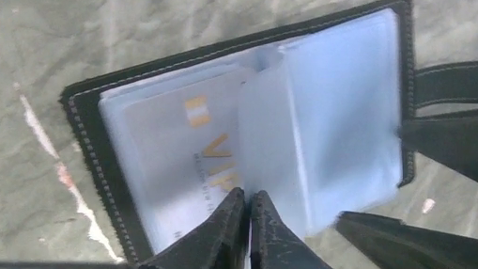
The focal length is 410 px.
How much do the fingers need to go left or right to get in line with the wallet? -> 0.7cm to the right.
For this image, determine the depth of the wallet. -> 17.5cm.
